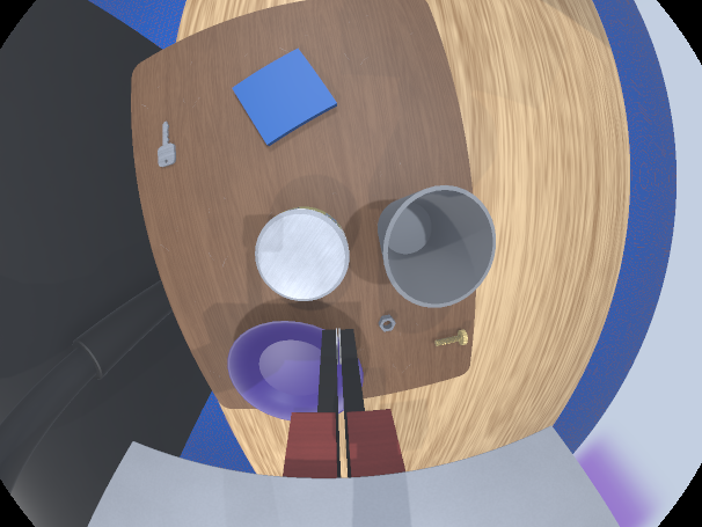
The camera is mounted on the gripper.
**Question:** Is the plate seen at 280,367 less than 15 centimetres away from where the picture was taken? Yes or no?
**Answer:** no

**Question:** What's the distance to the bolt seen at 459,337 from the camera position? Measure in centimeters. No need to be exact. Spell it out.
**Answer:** twenty-eight centimetres

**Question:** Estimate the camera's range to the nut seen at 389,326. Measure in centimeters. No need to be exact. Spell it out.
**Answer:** twenty-eight centimetres

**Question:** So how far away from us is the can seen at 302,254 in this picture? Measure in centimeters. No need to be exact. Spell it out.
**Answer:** twenty-two centimetres

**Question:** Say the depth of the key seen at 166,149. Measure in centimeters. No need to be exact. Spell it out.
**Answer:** twenty centimetres

